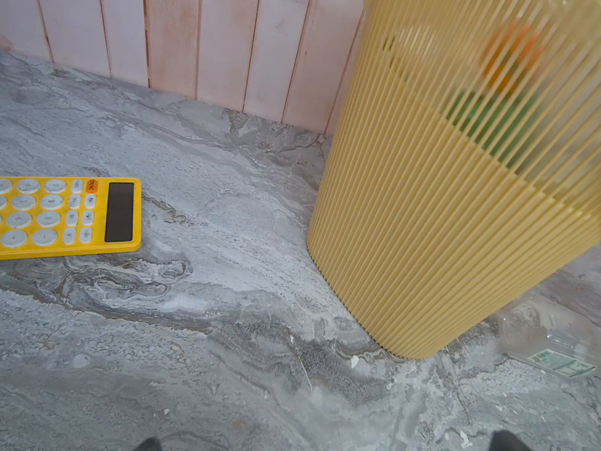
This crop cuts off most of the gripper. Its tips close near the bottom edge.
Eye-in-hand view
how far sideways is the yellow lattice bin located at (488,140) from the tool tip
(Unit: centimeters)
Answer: 8.7 centimeters right.
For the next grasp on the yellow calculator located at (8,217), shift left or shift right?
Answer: Left.
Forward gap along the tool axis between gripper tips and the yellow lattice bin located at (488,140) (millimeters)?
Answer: 124 millimeters.
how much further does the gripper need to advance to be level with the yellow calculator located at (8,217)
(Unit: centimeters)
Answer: 19.1 centimeters.
